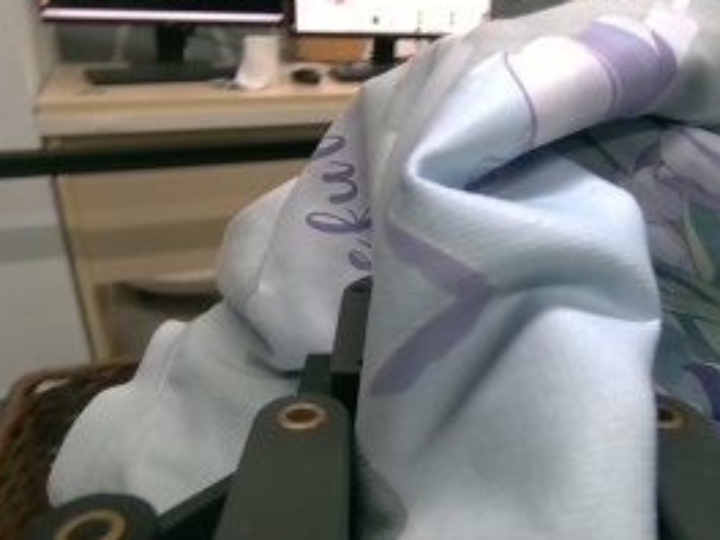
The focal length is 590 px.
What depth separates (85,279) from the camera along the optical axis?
4.587ft

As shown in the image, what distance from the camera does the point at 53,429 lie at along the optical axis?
0.38 m

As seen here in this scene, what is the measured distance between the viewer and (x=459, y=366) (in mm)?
73

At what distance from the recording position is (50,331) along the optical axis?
1.44m

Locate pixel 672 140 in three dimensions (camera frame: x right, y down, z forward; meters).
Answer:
(0.057, -0.024, 0.105)

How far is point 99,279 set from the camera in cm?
142.0

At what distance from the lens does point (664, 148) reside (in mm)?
107

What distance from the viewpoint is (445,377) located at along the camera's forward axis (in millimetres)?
73

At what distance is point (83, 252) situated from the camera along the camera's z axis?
138.2 centimetres

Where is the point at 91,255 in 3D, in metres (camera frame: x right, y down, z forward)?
(-0.620, -0.034, 1.396)

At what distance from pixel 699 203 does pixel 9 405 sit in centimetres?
36.6

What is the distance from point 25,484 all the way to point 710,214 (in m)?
0.36

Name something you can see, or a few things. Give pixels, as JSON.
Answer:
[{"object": "cloth", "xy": [516, 372]}]
